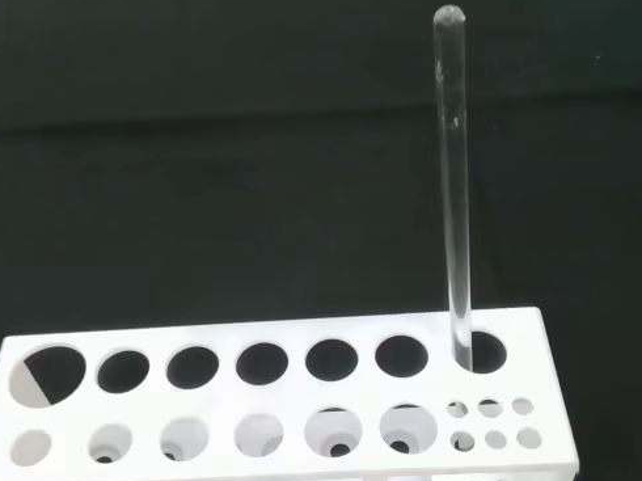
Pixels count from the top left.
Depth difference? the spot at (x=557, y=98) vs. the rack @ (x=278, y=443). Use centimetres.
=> 23
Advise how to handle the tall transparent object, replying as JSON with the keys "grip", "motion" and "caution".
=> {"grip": "hold it gently around its exposed upper part", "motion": "lift it straight up along its length until it clears the hole", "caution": "it looks like glass, so avoid squeezing hard or bending it sideways"}
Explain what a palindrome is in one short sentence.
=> A palindrome is a word or phrase that reads the same forwards and backwards.
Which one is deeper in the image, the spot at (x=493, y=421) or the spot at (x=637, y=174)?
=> spot at (x=637, y=174)
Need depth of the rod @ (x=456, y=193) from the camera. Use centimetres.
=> 25
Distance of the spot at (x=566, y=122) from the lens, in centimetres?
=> 53
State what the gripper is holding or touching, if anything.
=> Nothing visible; no gripper in view
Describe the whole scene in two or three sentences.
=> A white rack with rows of round holes in different sizes runs along the bottom of the view. A thin, clear, glass-like rod stands upright in a hole near the rack's right end. The background is a plain, very dark surface with a faint horizontal crease.
